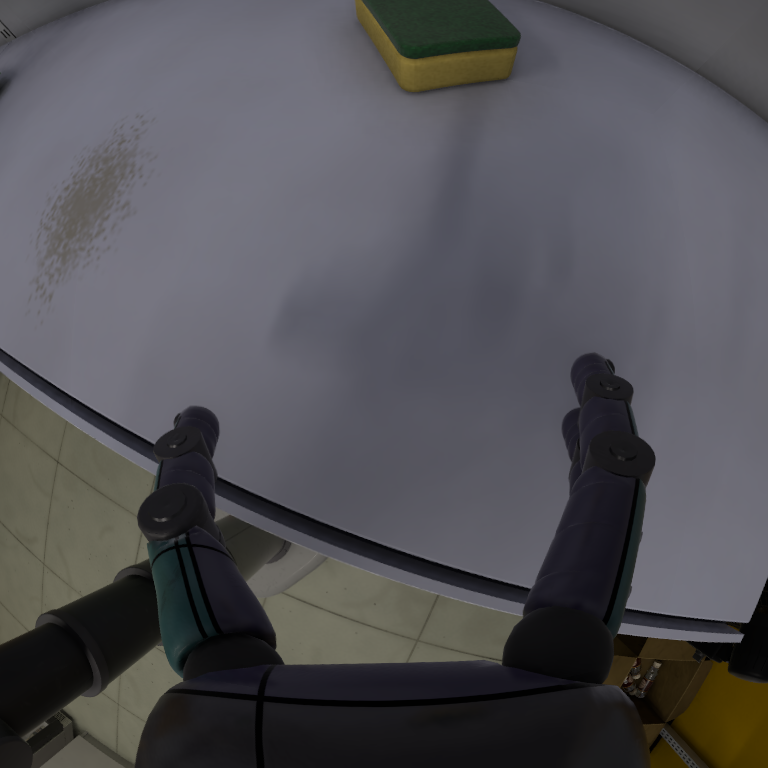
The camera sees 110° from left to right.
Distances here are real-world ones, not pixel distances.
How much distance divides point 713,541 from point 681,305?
0.115 metres

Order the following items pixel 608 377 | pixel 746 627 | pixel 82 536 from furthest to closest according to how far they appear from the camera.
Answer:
pixel 82 536 → pixel 746 627 → pixel 608 377

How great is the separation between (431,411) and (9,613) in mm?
2672

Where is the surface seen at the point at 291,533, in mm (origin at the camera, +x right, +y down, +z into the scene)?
(-36, 59, 146)

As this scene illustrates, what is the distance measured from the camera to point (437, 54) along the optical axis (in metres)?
0.141

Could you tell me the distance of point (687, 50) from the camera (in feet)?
0.506

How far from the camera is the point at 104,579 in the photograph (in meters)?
1.242

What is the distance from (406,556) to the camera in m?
0.161

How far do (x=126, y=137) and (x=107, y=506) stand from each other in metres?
1.588

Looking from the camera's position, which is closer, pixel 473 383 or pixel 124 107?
pixel 473 383

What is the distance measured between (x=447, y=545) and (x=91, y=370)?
7.14 inches

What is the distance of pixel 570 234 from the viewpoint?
15.5 cm

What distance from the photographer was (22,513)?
1.291 m

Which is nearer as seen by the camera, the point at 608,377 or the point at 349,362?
the point at 608,377

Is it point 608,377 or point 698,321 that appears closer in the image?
point 608,377

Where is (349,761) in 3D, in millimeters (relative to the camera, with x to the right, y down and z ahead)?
(-3, 28, 20)

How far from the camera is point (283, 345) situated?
0.155m

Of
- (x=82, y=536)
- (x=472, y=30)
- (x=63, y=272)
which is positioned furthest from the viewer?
(x=82, y=536)

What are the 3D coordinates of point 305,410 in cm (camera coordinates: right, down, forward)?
(-3.0, 1.0, 15.1)

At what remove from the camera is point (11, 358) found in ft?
0.603

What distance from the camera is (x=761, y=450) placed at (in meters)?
0.138

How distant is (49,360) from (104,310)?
0.155 ft

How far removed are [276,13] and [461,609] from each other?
1.463 m
